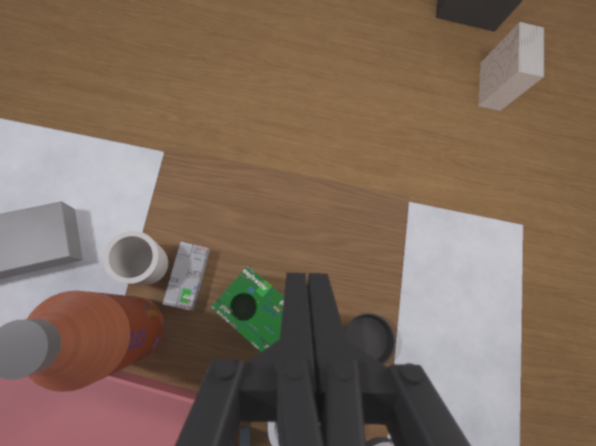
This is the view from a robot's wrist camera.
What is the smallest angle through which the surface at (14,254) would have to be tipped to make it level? 0 degrees.
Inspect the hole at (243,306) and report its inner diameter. 1.0 inches.
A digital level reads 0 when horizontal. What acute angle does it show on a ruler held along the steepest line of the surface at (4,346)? 0 degrees.
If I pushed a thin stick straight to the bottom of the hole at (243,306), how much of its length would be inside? 1.5 inches.
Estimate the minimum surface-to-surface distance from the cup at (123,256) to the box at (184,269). 0.3 inches.
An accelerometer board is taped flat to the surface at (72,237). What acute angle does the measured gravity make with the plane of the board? 0 degrees.
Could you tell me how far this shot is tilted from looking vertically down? 17 degrees.
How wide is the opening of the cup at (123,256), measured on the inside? 1.6 inches.
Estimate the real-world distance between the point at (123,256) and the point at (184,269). 2.5 inches.
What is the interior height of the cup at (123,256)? 1.9 inches.
